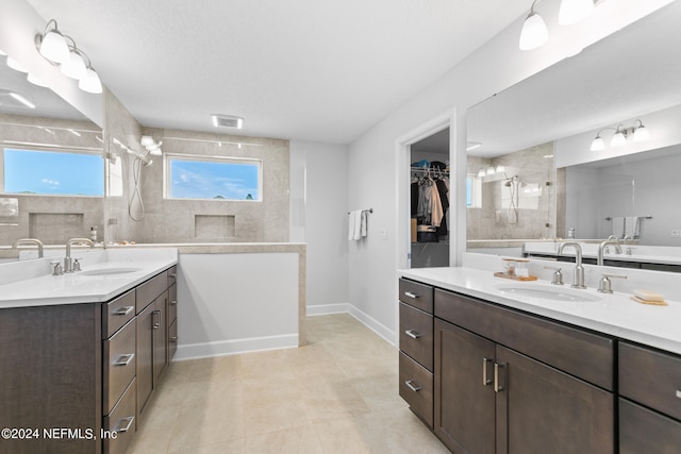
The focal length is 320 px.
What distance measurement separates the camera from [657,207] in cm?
128

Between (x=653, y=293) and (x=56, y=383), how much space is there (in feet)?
7.27

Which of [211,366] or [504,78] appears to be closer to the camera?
[504,78]

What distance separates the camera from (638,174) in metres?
1.33

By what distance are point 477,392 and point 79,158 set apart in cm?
275

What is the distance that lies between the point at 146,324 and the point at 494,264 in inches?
84.6

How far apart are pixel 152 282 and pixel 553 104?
2539 mm

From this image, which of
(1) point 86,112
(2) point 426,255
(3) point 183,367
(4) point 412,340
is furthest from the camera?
(2) point 426,255

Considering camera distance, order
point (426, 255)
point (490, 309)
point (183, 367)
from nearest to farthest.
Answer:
point (490, 309) < point (183, 367) < point (426, 255)

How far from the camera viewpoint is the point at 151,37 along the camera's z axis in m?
2.03

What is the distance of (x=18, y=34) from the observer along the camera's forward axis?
66.1 inches

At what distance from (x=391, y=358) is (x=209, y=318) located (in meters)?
1.68

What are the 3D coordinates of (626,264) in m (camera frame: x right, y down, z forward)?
(1.23, 0.16, 1.37)

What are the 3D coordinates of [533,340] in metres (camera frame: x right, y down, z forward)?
(0.67, 0.39, 1.10)

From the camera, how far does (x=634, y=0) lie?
4.26ft

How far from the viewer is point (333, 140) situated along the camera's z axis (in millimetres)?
4316

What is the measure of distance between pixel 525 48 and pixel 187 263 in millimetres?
2860

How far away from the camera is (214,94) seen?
2.89 meters

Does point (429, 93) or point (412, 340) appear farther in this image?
point (429, 93)

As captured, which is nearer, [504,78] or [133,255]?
[504,78]

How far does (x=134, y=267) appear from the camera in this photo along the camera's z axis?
2271 mm

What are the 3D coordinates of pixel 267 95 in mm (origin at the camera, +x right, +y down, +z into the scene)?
(-664, -1203, 2910)

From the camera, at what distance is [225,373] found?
255cm
